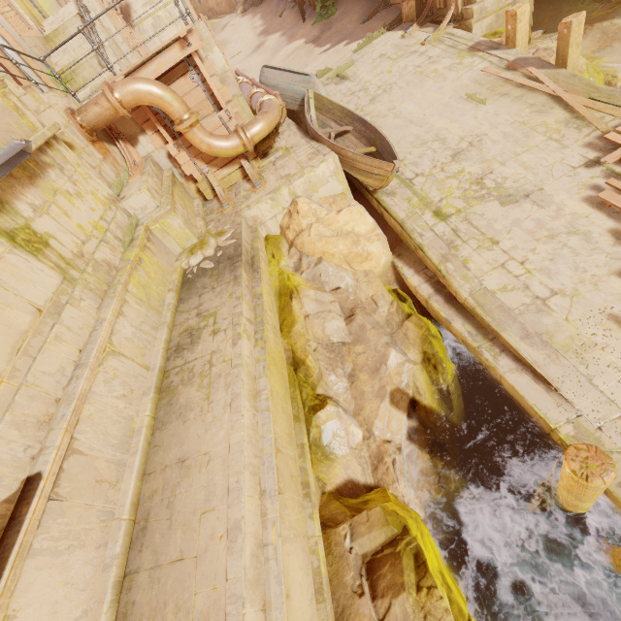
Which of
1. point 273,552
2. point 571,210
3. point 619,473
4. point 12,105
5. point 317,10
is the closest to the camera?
point 273,552

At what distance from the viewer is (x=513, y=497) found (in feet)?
17.5

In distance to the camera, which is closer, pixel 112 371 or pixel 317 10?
pixel 112 371

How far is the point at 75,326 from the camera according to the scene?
4578 mm

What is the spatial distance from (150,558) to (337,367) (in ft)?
12.5

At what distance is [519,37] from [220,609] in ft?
46.1

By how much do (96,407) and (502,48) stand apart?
13.7 metres

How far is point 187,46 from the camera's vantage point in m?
7.00

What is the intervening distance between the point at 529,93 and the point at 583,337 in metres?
7.05

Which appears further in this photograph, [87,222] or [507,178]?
[507,178]

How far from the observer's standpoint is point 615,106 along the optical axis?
7113 mm

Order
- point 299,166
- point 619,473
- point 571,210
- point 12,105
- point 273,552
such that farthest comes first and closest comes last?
point 299,166 > point 571,210 > point 12,105 > point 619,473 > point 273,552

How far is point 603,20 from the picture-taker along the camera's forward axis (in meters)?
10.9

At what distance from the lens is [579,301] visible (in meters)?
5.47

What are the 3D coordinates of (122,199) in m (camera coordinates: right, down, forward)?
(-4.18, -2.47, 6.91)

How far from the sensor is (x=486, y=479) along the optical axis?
5.64m

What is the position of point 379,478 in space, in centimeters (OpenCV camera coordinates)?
(119, 288, 532)

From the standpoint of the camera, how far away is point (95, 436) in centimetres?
405

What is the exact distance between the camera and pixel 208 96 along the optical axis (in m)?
8.01

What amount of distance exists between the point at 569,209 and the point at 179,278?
8.39 m

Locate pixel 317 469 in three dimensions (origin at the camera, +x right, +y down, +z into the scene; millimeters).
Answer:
(124, 2704, 5293)

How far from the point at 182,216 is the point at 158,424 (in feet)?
16.1

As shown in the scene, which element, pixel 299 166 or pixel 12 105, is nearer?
pixel 12 105
